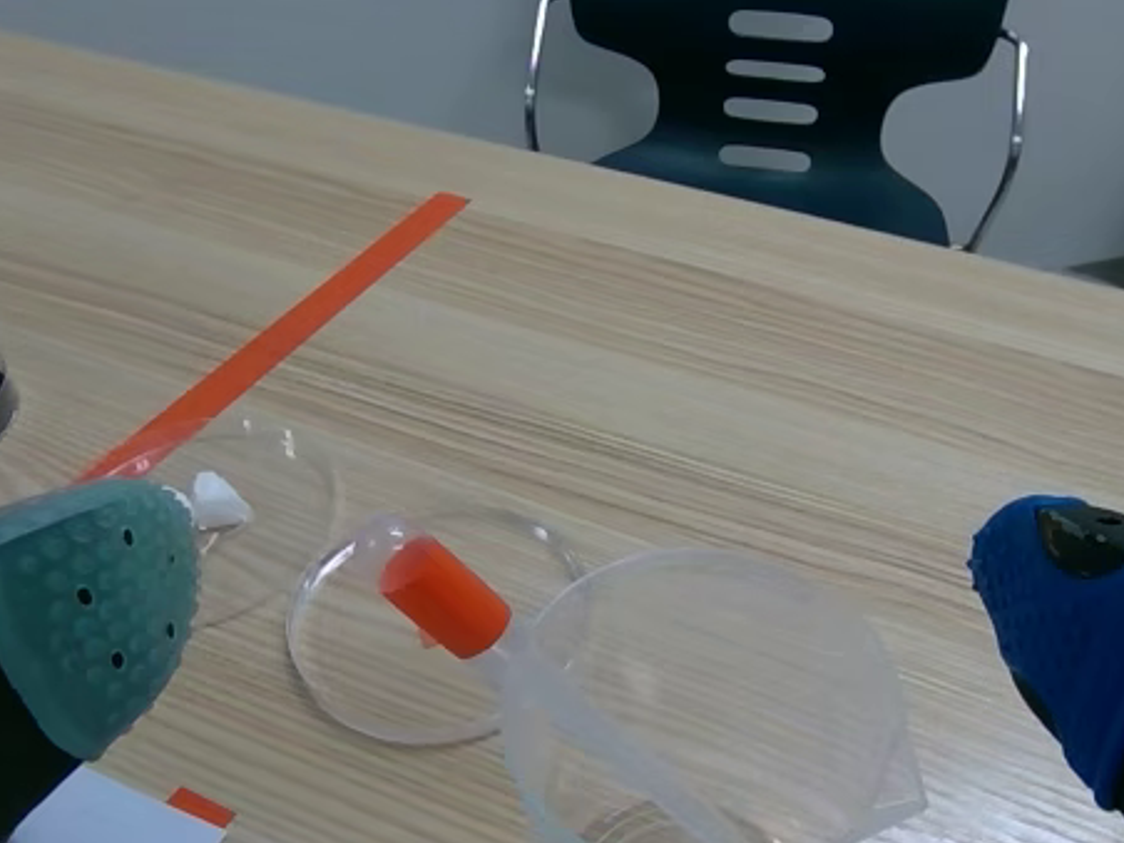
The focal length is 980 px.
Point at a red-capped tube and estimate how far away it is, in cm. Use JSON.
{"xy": [443, 598], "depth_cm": 16.2}
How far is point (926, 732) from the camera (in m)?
0.290
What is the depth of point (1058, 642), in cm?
10.1
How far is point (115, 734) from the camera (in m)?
0.099
